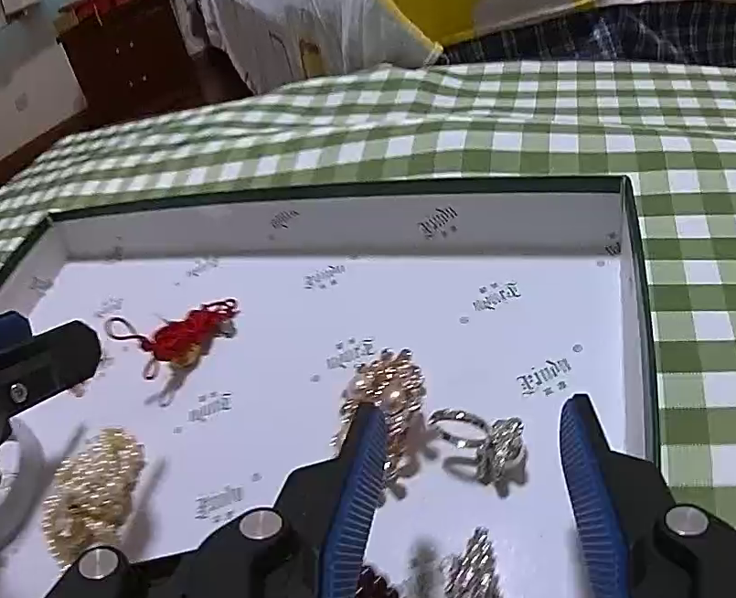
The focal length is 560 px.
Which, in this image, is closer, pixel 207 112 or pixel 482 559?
pixel 482 559

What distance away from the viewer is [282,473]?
7.15 inches

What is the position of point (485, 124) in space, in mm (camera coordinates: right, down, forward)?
(61, -93, 284)

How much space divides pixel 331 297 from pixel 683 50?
22.09 inches

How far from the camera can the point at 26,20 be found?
1.851 metres

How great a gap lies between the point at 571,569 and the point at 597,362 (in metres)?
0.073

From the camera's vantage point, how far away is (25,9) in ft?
5.963

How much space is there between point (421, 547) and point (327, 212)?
14.7cm

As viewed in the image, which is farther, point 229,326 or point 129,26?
point 129,26

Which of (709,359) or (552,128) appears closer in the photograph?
(709,359)

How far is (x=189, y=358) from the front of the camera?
0.229 metres

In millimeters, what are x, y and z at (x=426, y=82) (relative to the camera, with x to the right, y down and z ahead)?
(40, -160, 392)

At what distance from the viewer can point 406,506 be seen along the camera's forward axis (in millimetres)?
162

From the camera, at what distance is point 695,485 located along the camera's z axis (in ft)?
0.452

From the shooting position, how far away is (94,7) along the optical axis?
5.620 ft

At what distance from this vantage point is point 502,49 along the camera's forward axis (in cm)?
47.0

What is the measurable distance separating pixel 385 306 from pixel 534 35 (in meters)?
0.382
